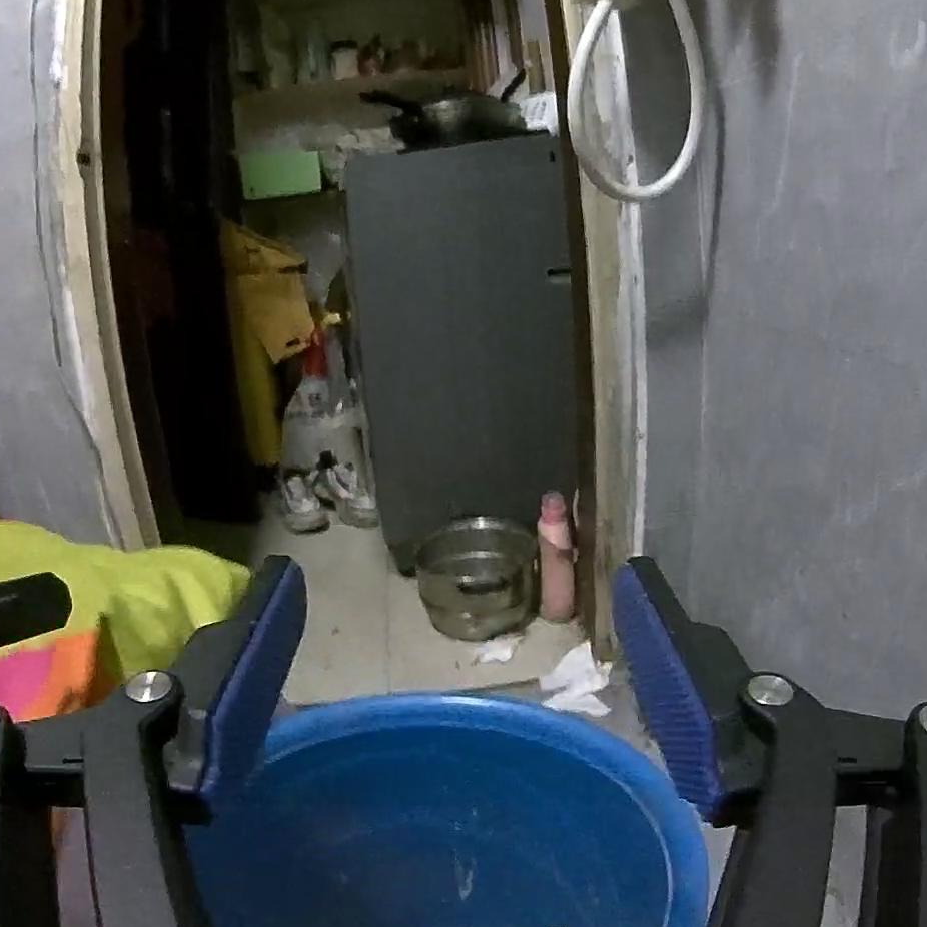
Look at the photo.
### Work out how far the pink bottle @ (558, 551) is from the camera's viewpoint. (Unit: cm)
101.4 cm

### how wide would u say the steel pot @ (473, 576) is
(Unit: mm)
210 mm

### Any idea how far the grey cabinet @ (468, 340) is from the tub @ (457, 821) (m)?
0.873 m

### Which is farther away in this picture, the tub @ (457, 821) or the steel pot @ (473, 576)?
the steel pot

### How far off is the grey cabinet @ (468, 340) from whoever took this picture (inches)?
44.2 in

